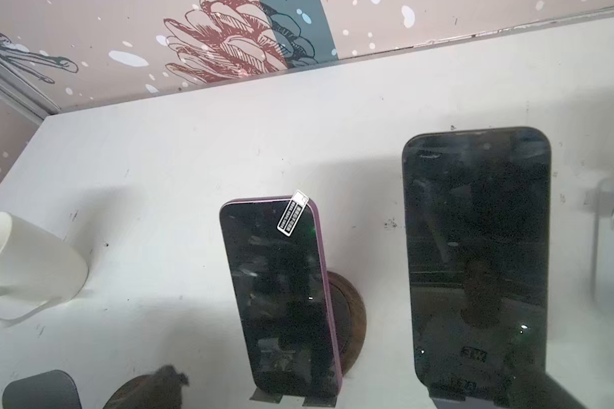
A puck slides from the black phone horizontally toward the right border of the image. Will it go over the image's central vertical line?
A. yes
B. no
B
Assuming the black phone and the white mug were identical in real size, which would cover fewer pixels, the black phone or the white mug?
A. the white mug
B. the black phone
A
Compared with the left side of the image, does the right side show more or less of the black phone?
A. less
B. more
B
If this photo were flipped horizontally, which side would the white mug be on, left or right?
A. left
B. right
B
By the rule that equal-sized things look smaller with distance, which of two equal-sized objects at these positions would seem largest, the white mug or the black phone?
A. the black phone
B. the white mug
A
